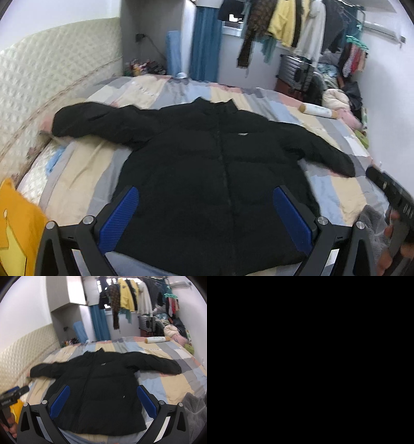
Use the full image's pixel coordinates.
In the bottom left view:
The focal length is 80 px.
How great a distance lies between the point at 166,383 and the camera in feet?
1.15

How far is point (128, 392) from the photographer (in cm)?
35.7

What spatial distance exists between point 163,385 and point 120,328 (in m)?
2.16

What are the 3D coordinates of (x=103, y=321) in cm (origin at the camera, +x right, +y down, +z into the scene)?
(2.6, -113.7, 202.7)

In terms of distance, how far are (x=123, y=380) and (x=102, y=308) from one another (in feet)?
5.90

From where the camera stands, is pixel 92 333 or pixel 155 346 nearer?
pixel 155 346

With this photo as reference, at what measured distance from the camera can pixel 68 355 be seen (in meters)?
0.91

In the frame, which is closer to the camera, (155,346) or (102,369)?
(102,369)

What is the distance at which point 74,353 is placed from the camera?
91.5 cm

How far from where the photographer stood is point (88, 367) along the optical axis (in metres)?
0.60

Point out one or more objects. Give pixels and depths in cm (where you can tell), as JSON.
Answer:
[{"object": "patchwork quilt", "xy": [172, 383]}, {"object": "black puffer jacket", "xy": [98, 384], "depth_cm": 42.8}, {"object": "cylindrical bolster", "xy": [158, 340], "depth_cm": 77.3}]

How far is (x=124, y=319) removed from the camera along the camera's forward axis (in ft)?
6.56

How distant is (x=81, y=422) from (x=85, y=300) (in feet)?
6.92

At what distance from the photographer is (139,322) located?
188.3cm

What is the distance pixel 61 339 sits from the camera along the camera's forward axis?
4.434ft

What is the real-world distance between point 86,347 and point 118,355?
506 millimetres

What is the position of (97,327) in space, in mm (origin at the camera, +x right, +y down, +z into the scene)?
(-146, -981, 2103)

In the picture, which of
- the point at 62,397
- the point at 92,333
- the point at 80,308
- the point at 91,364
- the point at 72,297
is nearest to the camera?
the point at 62,397
